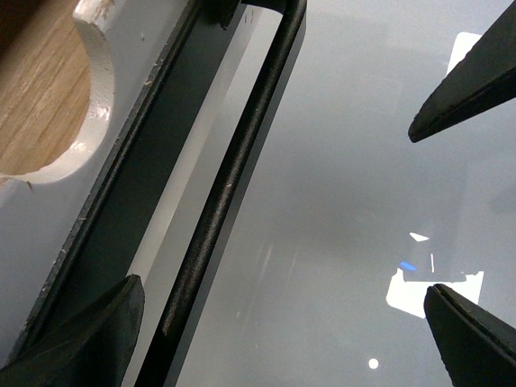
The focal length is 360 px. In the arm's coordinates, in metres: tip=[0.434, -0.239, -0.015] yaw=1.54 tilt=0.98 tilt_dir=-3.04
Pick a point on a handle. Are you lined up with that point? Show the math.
Handle: at (222, 202)
Going straight down, the gripper lands at: (301, 347)
Error right in the image ≈ -0.013 m
Error up in the image ≈ 0.020 m
Image right, in the arm's axes = (cos(yaw), sin(yaw)) = (cos(1.54), sin(1.54)) = (0.031, 1.000)
Image up, in the arm's axes = (-sin(yaw), cos(yaw)) = (-1.000, 0.031)
Move = error right × image right + error up × image up = -0.013 × (0.031, 1.000) + 0.020 × (-1.000, 0.031) = (-0.020, -0.012) m
Goal = tip + move = (0.434, -0.239) + (-0.020, -0.012) = (0.414, -0.251) m
Distance to move = √((-0.020)² + (-0.012)²) = 0.023 m
Lined up (within 0.02 m)? 0.023 ≥ 0.02, so no
